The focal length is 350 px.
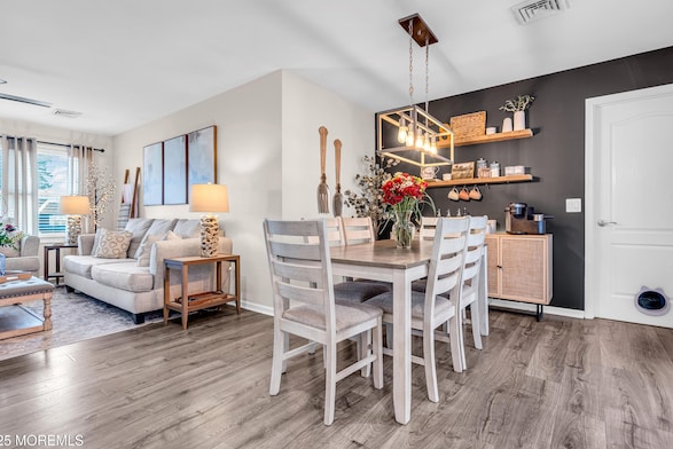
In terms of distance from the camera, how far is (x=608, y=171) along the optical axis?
341 centimetres

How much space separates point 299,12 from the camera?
8.13 ft

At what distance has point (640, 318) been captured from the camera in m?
3.27

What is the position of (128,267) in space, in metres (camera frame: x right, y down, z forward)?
(-2.17, 0.45, 3.66)

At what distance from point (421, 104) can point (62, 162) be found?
577cm

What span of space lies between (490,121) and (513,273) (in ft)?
5.70

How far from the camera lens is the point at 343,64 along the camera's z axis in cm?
336

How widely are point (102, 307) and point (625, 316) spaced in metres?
5.32

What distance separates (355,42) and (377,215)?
89.6 inches

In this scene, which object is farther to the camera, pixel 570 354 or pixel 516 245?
pixel 516 245

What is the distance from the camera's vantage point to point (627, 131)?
130 inches

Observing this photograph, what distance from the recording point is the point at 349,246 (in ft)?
8.56

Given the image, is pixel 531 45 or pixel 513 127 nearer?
pixel 531 45

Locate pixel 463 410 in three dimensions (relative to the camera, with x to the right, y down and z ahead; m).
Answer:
(0.65, 0.96, 1.82)

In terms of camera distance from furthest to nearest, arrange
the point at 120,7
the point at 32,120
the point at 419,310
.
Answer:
1. the point at 32,120
2. the point at 120,7
3. the point at 419,310

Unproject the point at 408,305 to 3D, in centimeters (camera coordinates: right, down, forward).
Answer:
(35, 39, 172)

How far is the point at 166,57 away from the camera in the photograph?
3.22 meters

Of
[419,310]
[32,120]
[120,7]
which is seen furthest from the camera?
[32,120]

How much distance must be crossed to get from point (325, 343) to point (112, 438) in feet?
3.38

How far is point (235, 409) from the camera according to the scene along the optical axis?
1.82 m

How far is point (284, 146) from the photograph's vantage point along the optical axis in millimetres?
3532

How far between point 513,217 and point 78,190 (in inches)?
255
